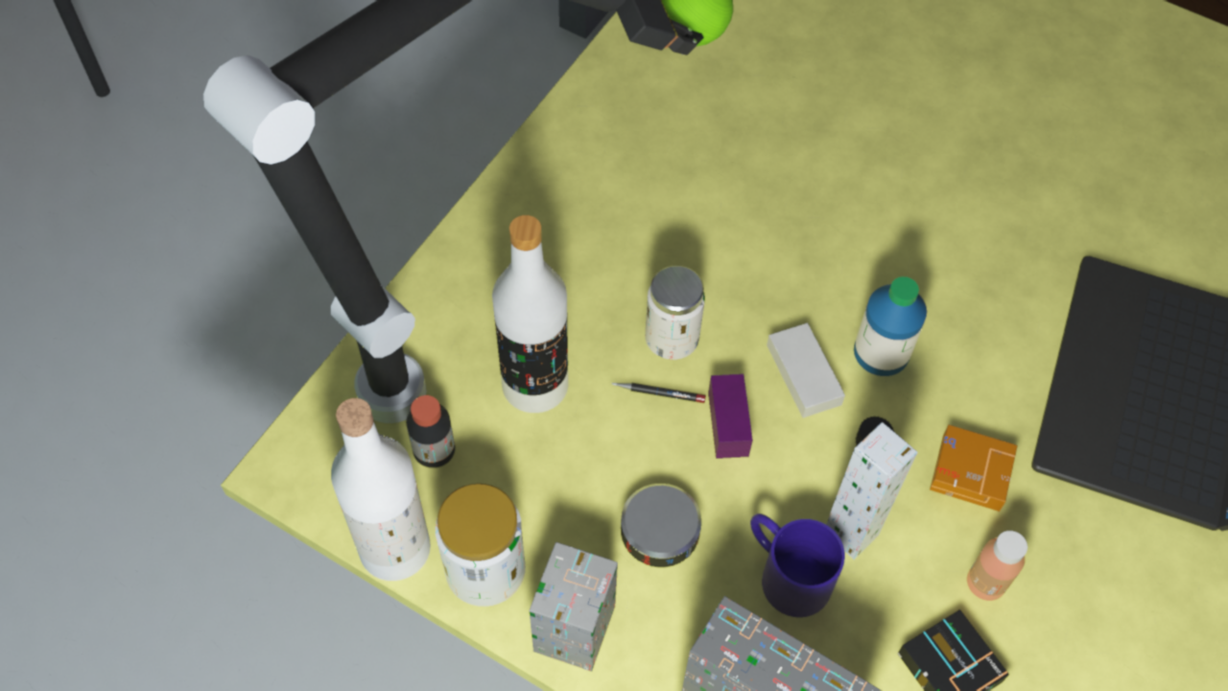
- The bottle located at (531, 323): less than 7 feet from camera? True or false?
- true
- what depth is point (714, 247) at
Answer in feet.
- 5.4 feet
- Of point (306, 39) and point (786, 604), which has the smaller depth?
- point (786, 604)
- How far off is the box located at (974, 467) from whoever took this picture in feet?
- 4.9 feet
- How much distance separates the camera from point (327, 341) in feet?
- 7.8 feet
